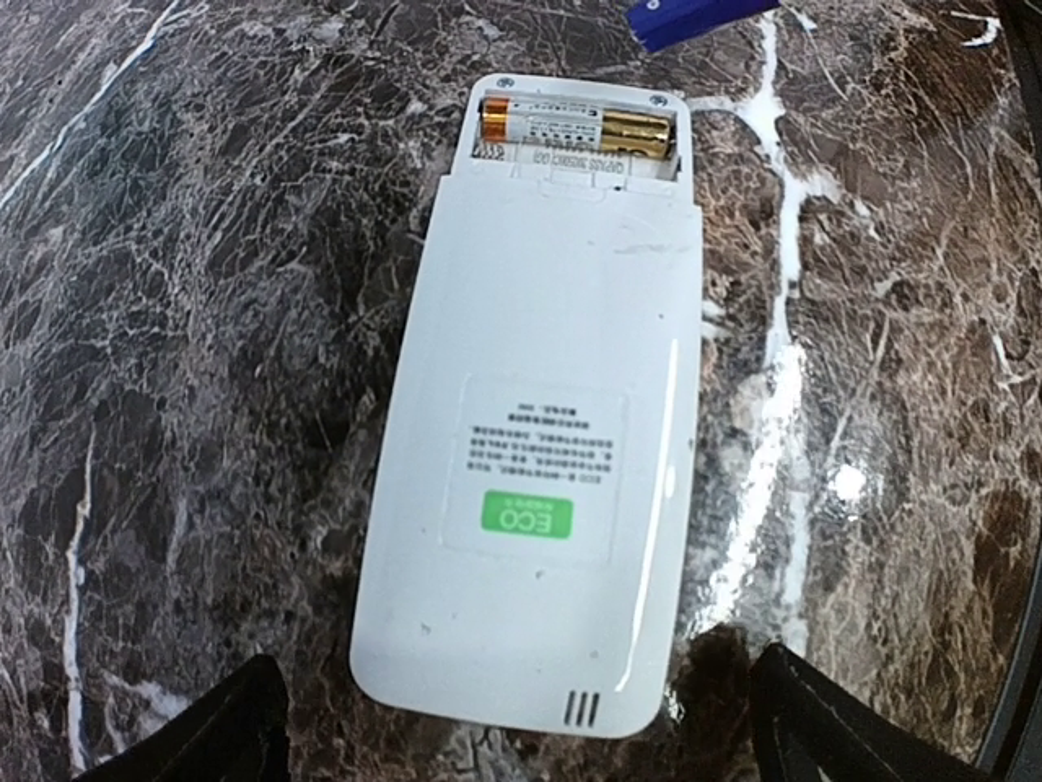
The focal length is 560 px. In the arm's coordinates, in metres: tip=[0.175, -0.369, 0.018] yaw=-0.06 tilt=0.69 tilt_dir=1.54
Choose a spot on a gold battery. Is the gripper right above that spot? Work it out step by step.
Gold battery: pixel (512, 121)
Spot straight below the gripper: (520, 689)
Gap right in the picture ≈ 0.001 m
Gap up in the picture ≈ 0.116 m
Picture right, in the arm's axes = (cos(yaw), sin(yaw)) = (cos(-0.06), sin(-0.06)) = (0.998, -0.060)
Picture up, in the arm's axes = (-sin(yaw), cos(yaw)) = (0.060, 0.998)
Move = gap right · picture right + gap up · picture up = 0.001 · (0.998, -0.060) + 0.116 · (0.060, 0.998) = (0.008, 0.116) m
Goal = tip + move = (0.175, -0.369) + (0.008, 0.116) = (0.183, -0.253) m
Length of the move = √(0.008² + 0.116²) = 0.116 m
Lined up (within 0.02 m)? 0.116 ≥ 0.02, so no
